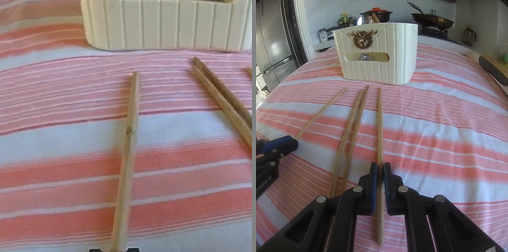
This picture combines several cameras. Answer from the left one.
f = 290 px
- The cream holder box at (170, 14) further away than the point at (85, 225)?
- Yes
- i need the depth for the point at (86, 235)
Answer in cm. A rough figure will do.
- About 13 centimetres
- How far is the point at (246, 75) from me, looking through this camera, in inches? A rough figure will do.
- About 9 inches
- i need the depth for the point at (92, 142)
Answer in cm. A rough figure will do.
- About 17 centimetres
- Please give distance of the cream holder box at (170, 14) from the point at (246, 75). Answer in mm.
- About 79 millimetres
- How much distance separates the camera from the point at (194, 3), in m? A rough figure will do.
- About 0.22 metres
